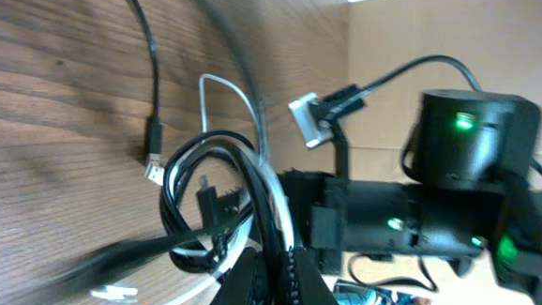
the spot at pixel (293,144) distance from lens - 22.4 inches
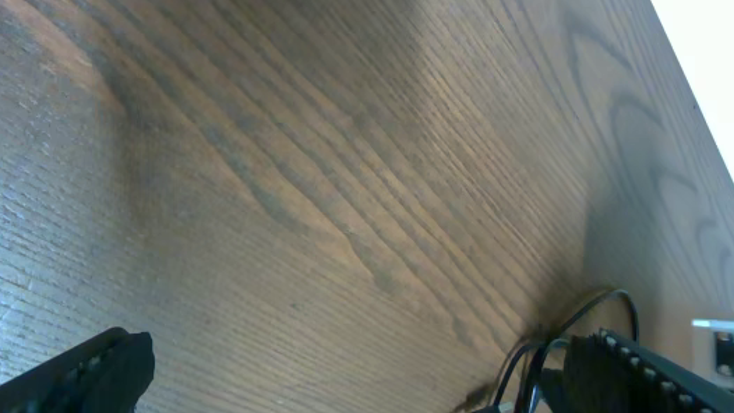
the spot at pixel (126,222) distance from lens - 7.8 inches
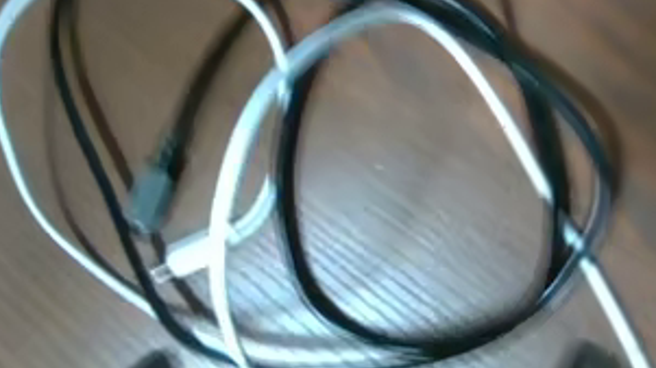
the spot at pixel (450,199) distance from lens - 8.3 inches
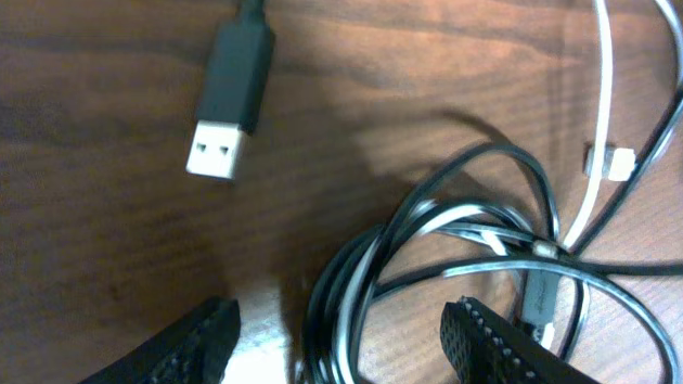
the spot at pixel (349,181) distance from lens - 4.4 inches
